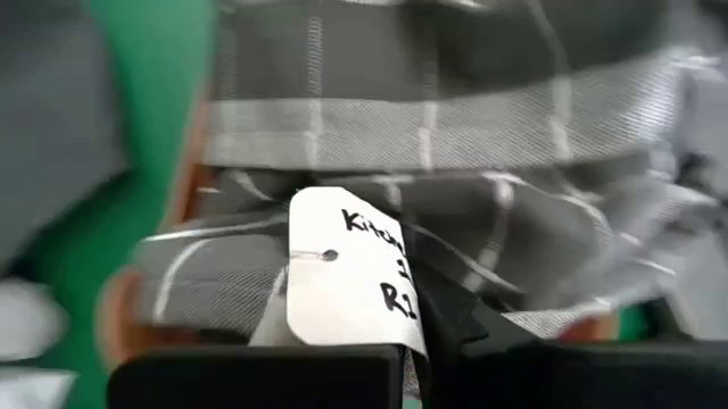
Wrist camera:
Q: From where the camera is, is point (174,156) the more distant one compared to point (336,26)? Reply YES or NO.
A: YES.
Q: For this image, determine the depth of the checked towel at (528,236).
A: 10.6cm.
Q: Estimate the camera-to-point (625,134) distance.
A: 9.8cm.
